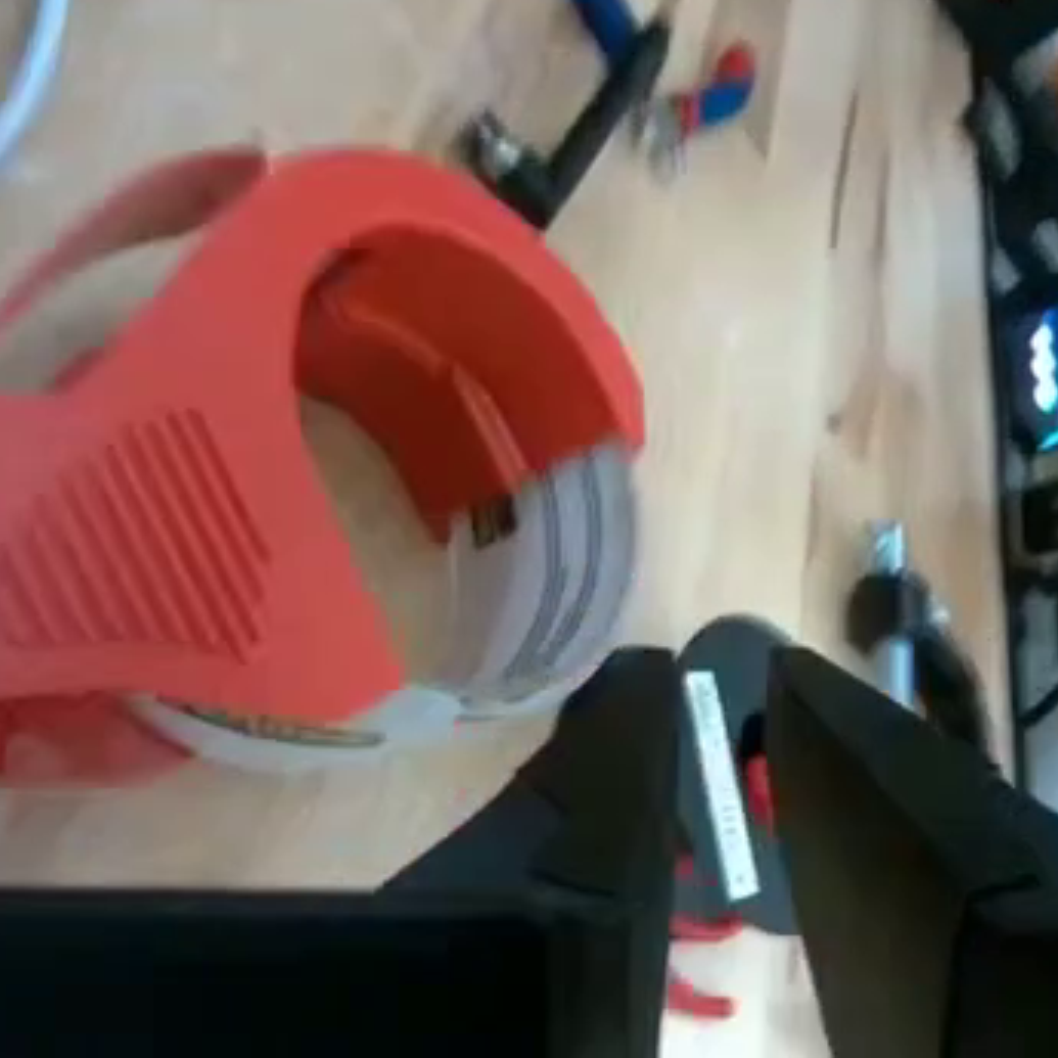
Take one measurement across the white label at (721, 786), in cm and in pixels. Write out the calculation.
Actual size ≈ 4.5 cm
Edges: (699, 673), (744, 895)
Size in pixels = √((744 - 699)² + (895 - 673)²) = 227 px
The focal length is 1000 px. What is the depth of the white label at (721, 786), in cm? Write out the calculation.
Distance from the camera = focal length · actual size / size in pixels = 1000 · 4.5 / 227 = 19.8 cm
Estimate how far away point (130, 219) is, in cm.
15.1
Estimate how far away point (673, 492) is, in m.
0.281
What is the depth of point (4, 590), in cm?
10.1
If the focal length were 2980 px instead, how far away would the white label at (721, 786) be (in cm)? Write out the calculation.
Distance from the camera = focal length · actual size / size in pixels = 2980 · 4.5 / 227 = 59.1 cm
